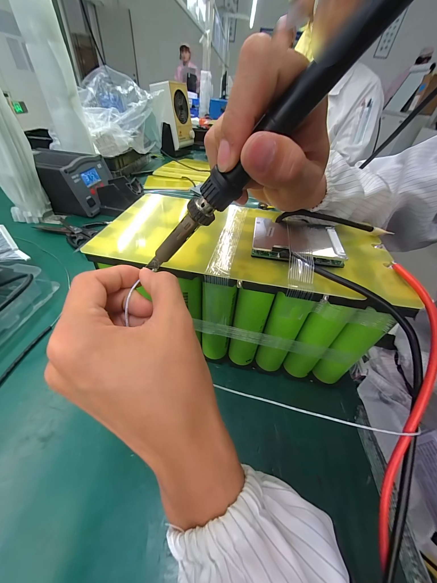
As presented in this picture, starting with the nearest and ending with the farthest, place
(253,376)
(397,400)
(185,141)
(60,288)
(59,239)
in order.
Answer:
1. (253,376)
2. (60,288)
3. (397,400)
4. (59,239)
5. (185,141)

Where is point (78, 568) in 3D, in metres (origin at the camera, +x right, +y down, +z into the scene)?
(-0.099, 0.197, 0.154)

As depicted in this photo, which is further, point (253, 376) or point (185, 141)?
point (185, 141)

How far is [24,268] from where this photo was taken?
1.065 ft

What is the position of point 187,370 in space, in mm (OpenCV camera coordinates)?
(-16, 40, 111)

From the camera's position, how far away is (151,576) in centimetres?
15.3

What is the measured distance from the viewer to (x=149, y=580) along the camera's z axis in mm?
152

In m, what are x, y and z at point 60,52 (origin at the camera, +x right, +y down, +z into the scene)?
(-0.327, -0.496, 0.451)

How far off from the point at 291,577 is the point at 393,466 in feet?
0.410

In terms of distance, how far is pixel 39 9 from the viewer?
1.338ft

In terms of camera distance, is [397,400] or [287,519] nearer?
[287,519]

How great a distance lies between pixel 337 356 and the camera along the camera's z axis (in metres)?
0.216

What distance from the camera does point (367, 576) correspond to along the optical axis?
157 mm

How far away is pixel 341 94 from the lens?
0.812 metres

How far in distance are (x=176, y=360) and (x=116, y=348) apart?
1.14 inches

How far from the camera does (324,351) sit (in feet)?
0.705

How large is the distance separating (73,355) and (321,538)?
13.4 cm

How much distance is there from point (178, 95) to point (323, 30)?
555 millimetres

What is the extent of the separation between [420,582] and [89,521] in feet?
0.816

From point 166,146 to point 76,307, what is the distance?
1.101m

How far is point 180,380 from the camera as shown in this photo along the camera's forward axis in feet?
0.353

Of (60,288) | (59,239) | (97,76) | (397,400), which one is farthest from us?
(97,76)

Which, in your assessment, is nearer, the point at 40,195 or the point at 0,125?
the point at 0,125
